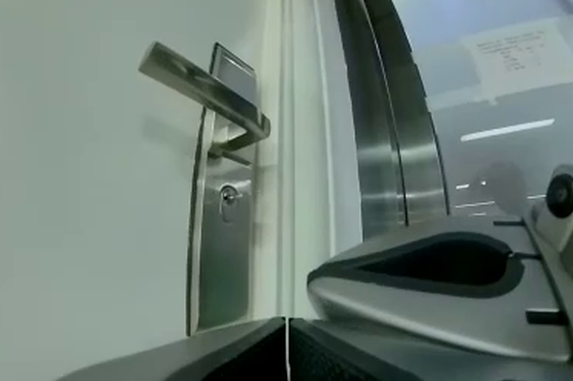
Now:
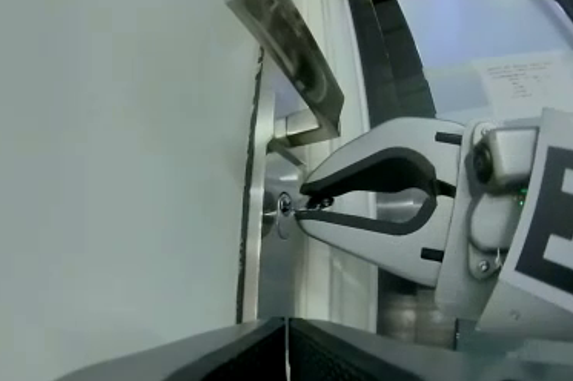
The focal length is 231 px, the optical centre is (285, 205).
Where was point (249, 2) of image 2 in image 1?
[150, 66]
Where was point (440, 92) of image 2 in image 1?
[428, 76]
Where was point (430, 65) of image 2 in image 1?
[419, 49]
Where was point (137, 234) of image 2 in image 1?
[108, 217]
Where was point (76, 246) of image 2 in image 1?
[72, 223]
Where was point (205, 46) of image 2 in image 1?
[154, 84]
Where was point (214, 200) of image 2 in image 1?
[165, 194]
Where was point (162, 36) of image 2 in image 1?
[119, 87]
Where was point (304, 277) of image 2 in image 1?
[254, 254]
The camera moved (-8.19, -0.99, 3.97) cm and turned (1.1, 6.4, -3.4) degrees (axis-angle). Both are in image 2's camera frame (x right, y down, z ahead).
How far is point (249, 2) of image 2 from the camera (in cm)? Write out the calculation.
Same point in image 1: (150, 66)
Lens distortion: too large to triangulate
Depth by eye: about 7.8 cm
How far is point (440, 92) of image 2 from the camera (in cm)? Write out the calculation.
Same point in image 1: (428, 76)
Lens distortion: too large to triangulate
Depth by eye: about 58.0 cm
